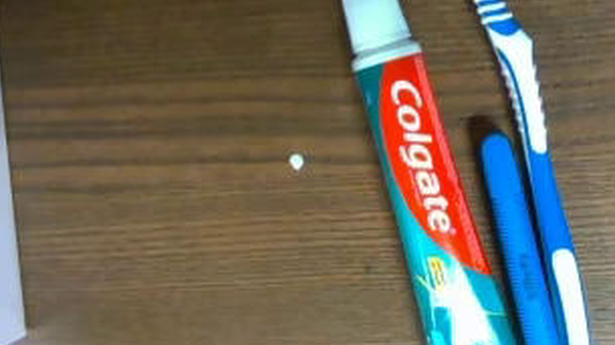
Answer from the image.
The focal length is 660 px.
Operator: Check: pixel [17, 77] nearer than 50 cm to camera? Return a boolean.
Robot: True
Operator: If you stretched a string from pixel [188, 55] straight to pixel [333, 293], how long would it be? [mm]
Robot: About 94 mm.
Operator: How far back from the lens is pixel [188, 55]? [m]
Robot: About 0.230 m.
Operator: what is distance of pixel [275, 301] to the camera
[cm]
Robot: About 23.1 cm.
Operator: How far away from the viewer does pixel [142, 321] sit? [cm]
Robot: About 24.5 cm.
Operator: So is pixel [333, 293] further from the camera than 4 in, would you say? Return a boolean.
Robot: True
